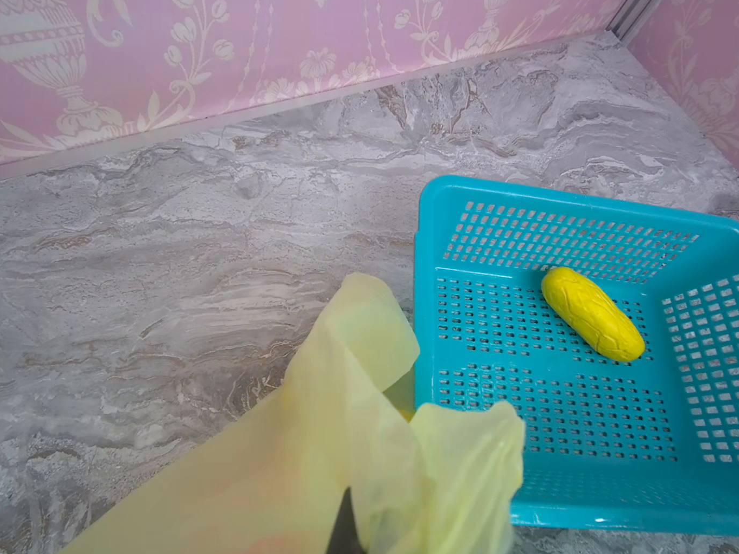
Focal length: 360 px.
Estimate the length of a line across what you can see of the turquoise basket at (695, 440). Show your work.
Real size: about 27.0 cm
Edges: (635, 529), (650, 206)
Apparent size = sqrt((650 - 635)^2 + (529 - 206)^2) = 323 px
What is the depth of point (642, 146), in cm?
54.9
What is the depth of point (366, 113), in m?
0.495
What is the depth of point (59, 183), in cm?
39.4
